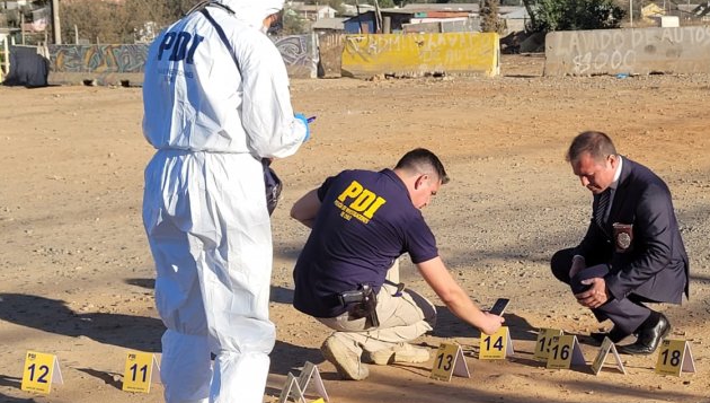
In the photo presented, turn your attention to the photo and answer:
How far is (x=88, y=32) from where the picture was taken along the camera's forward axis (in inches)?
2655

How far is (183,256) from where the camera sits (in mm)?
4860

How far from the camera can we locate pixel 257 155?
4.82 m

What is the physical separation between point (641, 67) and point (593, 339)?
71.3 ft

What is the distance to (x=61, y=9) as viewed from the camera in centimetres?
6987

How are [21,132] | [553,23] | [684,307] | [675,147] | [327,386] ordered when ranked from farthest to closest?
1. [553,23]
2. [21,132]
3. [675,147]
4. [684,307]
5. [327,386]

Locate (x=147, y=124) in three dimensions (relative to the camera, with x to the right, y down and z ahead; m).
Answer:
(-0.91, -0.33, 4.96)

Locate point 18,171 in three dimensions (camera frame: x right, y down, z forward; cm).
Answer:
(-465, -42, 1575)

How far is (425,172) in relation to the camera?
6022mm

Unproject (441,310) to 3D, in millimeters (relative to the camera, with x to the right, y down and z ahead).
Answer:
(611, 774, 8029)

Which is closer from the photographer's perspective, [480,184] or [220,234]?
[220,234]

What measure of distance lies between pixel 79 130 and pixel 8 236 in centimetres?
983

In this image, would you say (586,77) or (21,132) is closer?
(21,132)

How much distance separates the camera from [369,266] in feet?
20.0

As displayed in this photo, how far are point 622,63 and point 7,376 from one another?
920 inches

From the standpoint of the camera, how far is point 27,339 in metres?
7.44

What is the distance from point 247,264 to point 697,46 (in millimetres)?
24234

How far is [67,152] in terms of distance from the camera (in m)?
17.5

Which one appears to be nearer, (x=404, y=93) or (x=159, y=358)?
(x=159, y=358)

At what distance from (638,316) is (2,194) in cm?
926

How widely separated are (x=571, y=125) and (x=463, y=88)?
785 cm

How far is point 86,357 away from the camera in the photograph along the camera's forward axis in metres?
6.97

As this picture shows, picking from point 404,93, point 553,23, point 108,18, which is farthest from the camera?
point 108,18
